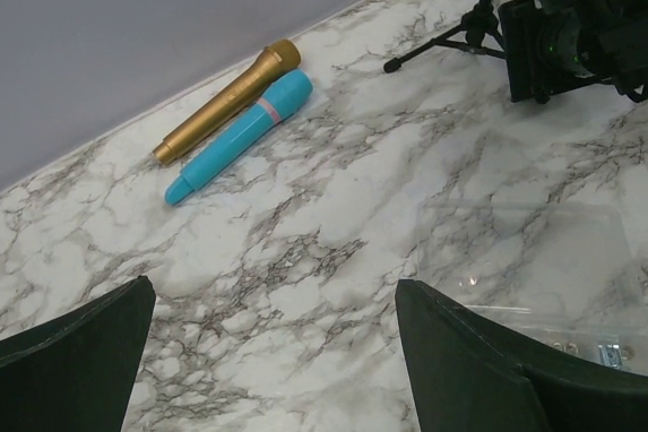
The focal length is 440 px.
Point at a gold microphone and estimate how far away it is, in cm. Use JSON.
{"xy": [278, 58], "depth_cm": 57.0}
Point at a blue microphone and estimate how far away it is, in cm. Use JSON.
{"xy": [288, 92], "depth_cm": 55.2}
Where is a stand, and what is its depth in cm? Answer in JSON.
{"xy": [480, 22], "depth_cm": 52.2}
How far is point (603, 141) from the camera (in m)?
0.497
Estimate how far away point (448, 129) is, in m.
0.538
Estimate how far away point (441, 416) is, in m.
0.107
